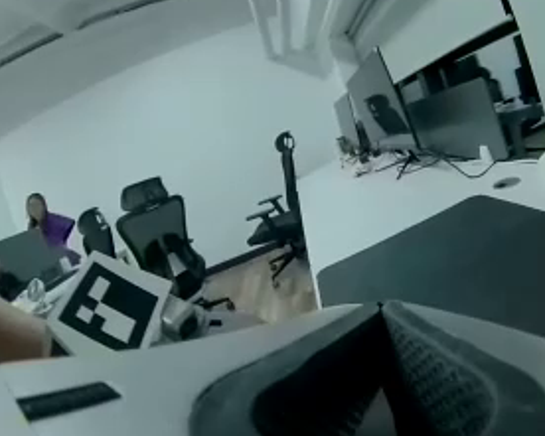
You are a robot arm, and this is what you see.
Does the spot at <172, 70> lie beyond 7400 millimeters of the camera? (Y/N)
N
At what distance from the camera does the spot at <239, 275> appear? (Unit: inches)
about 132 inches
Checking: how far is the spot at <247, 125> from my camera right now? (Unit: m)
about 3.27 meters
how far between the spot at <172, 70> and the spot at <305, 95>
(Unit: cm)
about 156 centimeters
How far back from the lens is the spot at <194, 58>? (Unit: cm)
about 322 centimeters
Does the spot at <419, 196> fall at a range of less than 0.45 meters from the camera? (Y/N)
N
